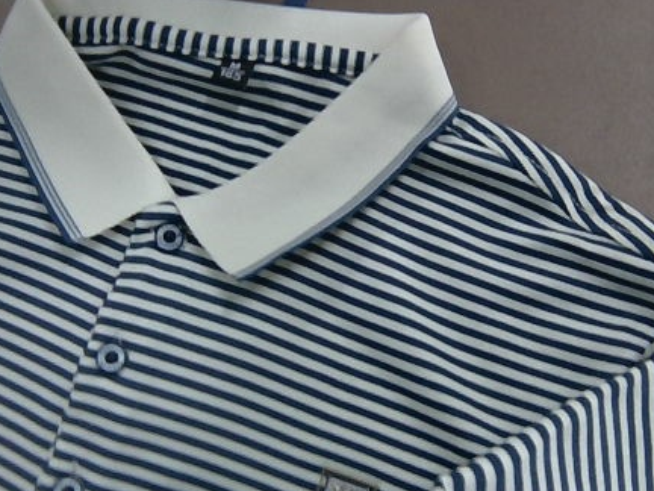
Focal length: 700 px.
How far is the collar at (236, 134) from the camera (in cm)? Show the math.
Real size ≈ 16.8 cm
Edge pixels: (3, 106), (410, 155)
Size in the image = √((410 - 3)² + (155 - 106)²) = 410 px
Distance = focal length × real size / size in the image = 700 × 16.8 / 410 = 28.7 cm
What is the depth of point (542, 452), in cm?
20.0
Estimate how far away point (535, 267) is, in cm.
26.5
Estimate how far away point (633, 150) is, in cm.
27.7
